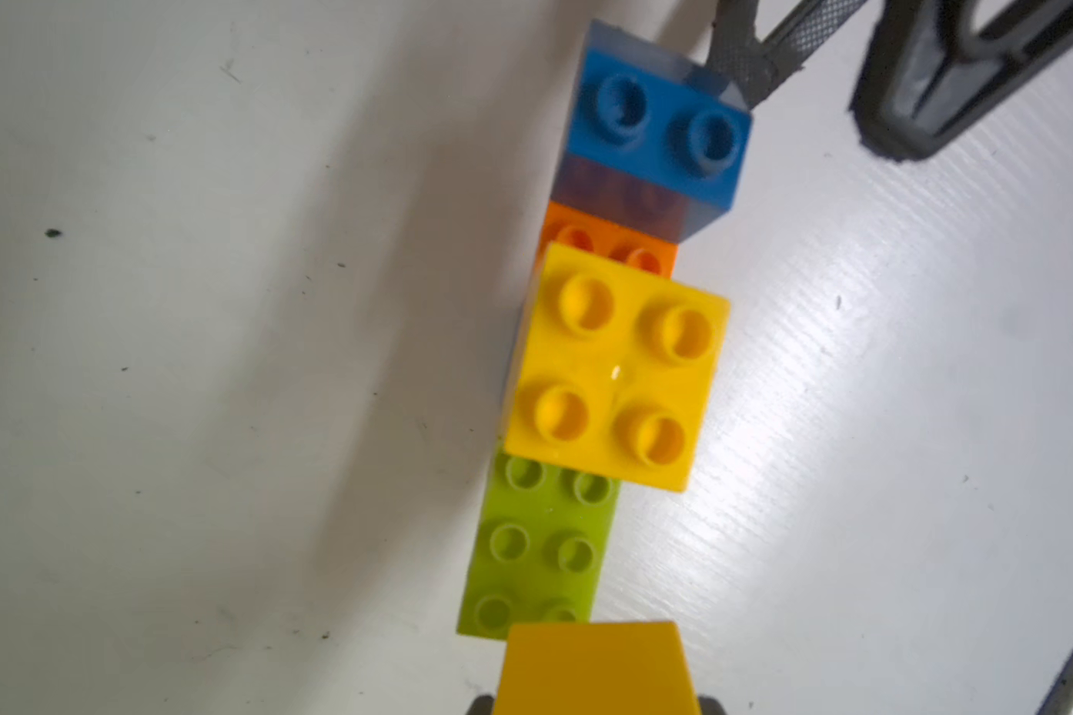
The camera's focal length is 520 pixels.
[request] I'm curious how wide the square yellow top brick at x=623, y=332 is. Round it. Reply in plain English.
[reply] Just about 3 cm.
